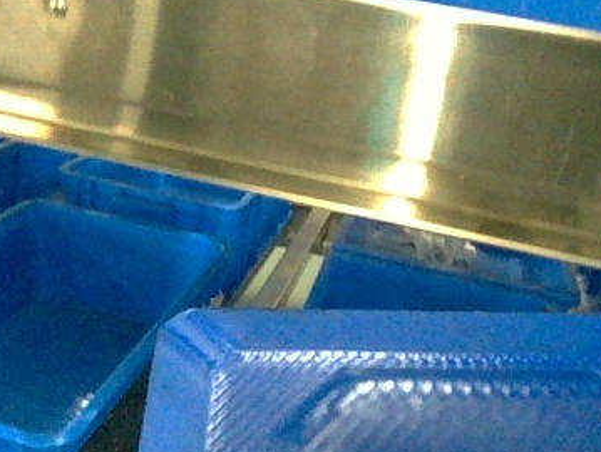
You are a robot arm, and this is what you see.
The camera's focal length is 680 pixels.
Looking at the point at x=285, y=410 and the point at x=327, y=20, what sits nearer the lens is the point at x=285, y=410.
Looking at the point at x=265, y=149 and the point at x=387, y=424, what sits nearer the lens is the point at x=387, y=424.
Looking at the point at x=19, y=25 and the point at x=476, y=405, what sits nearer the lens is the point at x=476, y=405.
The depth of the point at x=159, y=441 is 6.9 centimeters.
